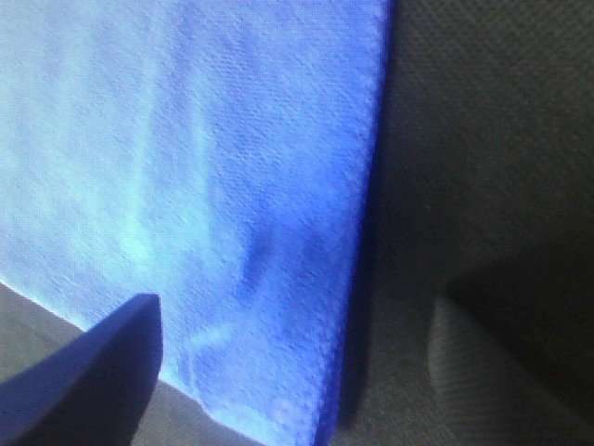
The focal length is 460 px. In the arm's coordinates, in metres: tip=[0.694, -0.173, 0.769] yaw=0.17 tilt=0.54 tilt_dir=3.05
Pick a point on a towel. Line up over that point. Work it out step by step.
Towel: at (187, 141)
Going straight down, the gripper lands at: (333, 296)
Offset right in the picture: about -0.058 m
Offset up in the picture: about 0.042 m
Picture right, in the arm's axes = (cos(yaw), sin(yaw)) = (cos(0.17), sin(0.17)) = (0.986, 0.169)
Picture up, in the arm's axes = (-sin(yaw), cos(yaw)) = (-0.169, 0.986)
Move = offset right * picture right + offset up * picture up = -0.058 * (0.986, 0.169) + 0.042 * (-0.169, 0.986) = (-0.064, 0.032) m
New position = tip + move = (0.694, -0.173) + (-0.064, 0.032) = (0.630, -0.141) m
Length of the move = sqrt((-0.064)^2 + 0.032^2) = 0.072 m
Lined up before the move (within 0.02 m)? 0.072 >= 0.02, so no
